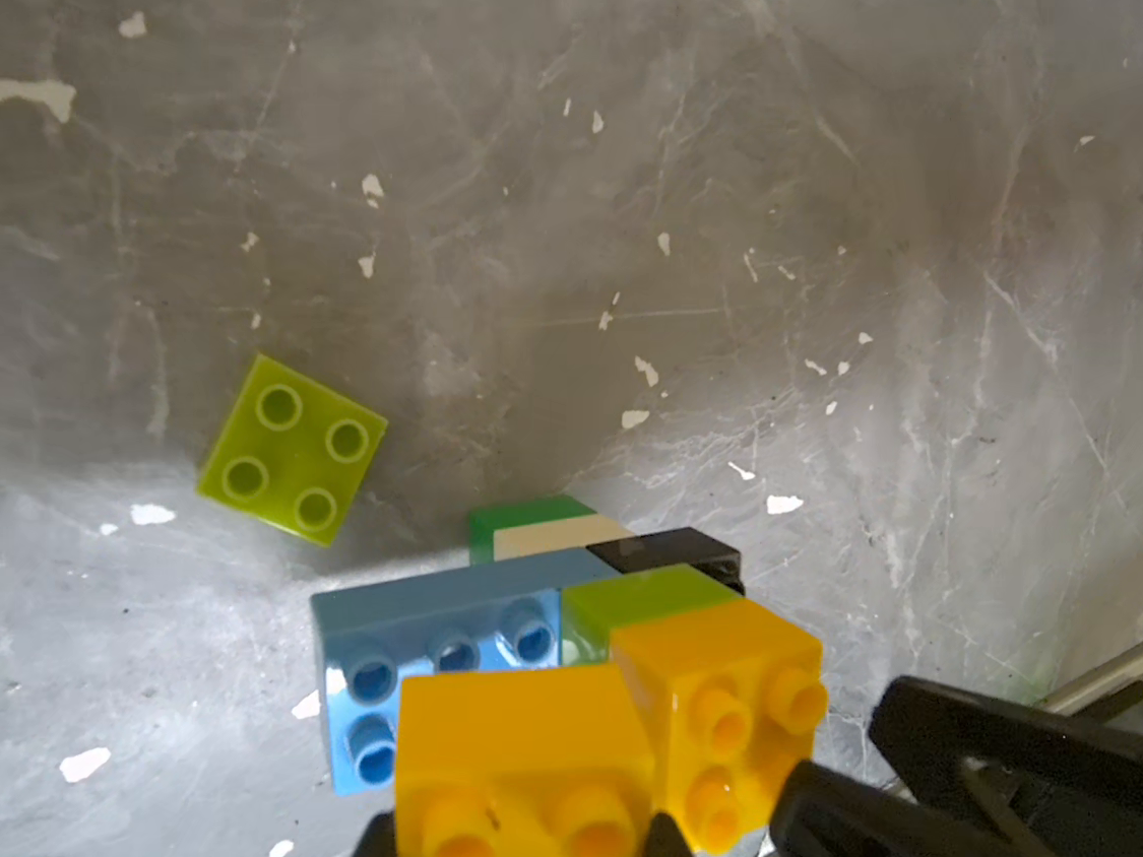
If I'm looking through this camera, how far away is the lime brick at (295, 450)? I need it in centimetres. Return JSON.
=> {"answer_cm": 15.1}
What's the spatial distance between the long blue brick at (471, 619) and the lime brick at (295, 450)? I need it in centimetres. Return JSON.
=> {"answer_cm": 5.3}
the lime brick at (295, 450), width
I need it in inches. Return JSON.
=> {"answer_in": 1.2}
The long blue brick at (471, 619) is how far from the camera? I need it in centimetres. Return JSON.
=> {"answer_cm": 13.8}
